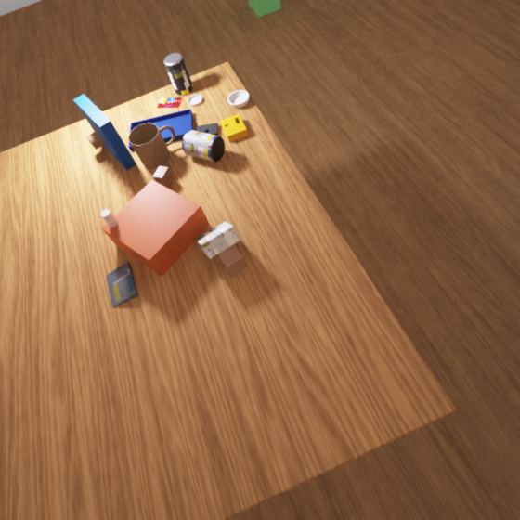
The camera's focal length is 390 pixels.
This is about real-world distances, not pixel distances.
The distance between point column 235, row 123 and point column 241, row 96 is 6 in.
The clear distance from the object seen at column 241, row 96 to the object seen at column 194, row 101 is 4 in.
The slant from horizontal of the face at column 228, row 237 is 52°.
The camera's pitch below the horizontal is 57°.
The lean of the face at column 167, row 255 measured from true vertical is 0°.
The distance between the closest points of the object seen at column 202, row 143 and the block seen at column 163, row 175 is 3 in.
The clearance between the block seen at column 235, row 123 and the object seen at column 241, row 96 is 2 in.
